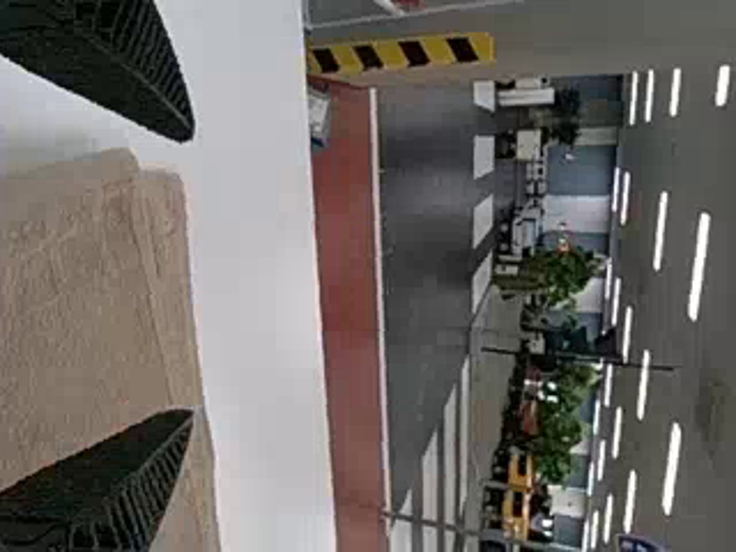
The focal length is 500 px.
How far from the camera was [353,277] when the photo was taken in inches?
109.87

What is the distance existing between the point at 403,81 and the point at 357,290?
115.7 cm

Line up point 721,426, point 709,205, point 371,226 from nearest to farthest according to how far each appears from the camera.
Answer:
point 371,226, point 721,426, point 709,205

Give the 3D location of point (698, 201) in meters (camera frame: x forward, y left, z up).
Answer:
(5.778, -4.007, 0.908)

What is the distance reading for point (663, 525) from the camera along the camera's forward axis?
20.823 ft

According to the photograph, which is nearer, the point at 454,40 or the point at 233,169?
the point at 233,169

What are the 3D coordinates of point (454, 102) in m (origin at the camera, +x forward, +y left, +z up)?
(5.057, -0.892, 1.785)

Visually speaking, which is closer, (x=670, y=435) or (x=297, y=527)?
(x=297, y=527)

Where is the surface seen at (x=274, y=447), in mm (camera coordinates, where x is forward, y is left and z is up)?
(487, 89, -166)

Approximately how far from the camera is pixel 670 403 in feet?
21.383

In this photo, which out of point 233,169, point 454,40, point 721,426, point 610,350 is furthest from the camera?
point 610,350

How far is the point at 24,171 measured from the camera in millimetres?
250

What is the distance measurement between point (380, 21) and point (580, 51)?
29.94 inches

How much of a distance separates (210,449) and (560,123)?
1199.5cm

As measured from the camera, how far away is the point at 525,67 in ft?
6.978

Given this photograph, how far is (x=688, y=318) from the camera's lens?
19.212 ft

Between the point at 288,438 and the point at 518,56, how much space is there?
71.67 inches

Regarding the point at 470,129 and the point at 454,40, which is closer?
the point at 454,40

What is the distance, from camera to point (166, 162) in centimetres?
33.7

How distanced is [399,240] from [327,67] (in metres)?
1.666

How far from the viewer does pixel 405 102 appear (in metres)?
3.551

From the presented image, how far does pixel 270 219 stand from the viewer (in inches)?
17.98

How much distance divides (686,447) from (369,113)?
18.107 ft
